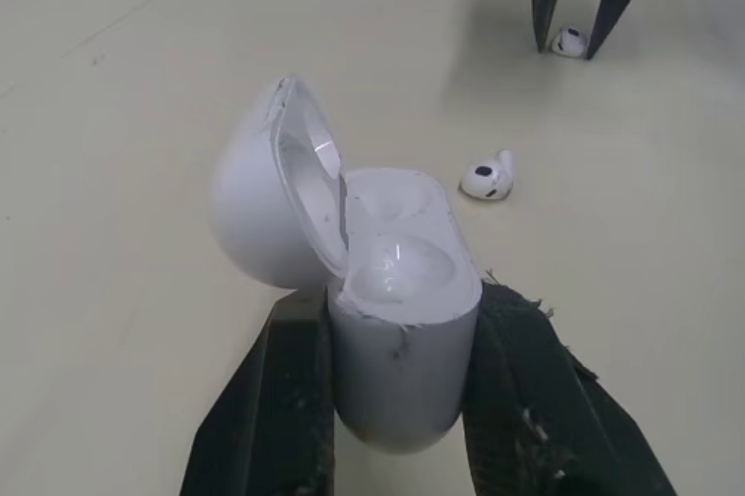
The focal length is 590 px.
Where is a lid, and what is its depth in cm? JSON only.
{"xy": [278, 192], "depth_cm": 7.7}
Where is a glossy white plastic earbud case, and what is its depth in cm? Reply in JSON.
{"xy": [370, 233], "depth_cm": 8.7}
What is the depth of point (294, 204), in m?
0.078
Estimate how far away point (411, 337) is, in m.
0.072
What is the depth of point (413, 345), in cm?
7.2
